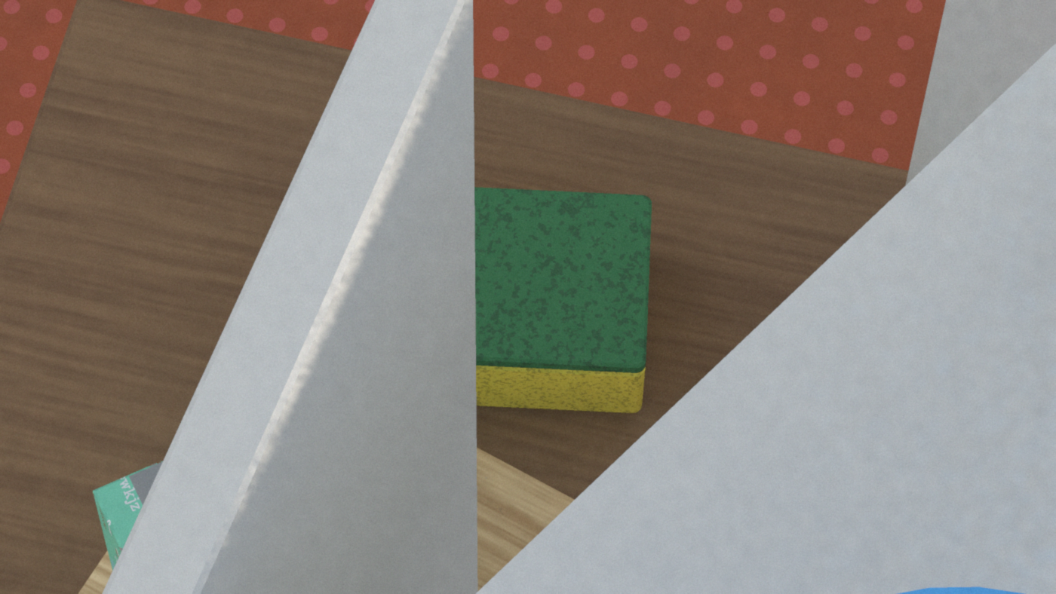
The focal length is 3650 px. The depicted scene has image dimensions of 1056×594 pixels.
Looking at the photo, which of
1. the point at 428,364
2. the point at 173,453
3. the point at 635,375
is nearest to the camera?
the point at 173,453

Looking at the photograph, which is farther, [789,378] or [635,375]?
[635,375]

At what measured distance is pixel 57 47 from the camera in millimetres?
2371

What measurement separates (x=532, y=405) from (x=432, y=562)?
0.46 m

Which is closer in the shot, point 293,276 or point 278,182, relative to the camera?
point 293,276

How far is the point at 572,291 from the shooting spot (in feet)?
3.99

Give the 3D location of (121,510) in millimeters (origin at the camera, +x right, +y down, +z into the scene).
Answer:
(-120, 63, 1080)

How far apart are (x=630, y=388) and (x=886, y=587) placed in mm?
661

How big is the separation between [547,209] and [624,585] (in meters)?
0.68

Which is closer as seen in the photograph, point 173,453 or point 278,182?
point 173,453

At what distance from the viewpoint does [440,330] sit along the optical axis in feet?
2.25

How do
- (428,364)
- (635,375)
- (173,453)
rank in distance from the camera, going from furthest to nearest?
(635,375), (428,364), (173,453)

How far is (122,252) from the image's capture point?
1.26 meters

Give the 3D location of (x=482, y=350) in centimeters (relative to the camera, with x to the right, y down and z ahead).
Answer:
(-1.5, 1.8, 120.5)

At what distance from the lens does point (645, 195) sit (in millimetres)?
1232

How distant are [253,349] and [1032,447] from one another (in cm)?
12.3

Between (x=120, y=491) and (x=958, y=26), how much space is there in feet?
0.98

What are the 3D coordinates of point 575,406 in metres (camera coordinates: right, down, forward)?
(0.016, 0.037, 1.234)

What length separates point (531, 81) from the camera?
2.36m

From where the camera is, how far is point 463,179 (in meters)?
0.66

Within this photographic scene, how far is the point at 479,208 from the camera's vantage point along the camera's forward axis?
1229 millimetres

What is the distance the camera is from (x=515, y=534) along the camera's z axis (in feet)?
4.00

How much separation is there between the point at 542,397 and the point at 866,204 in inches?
5.47
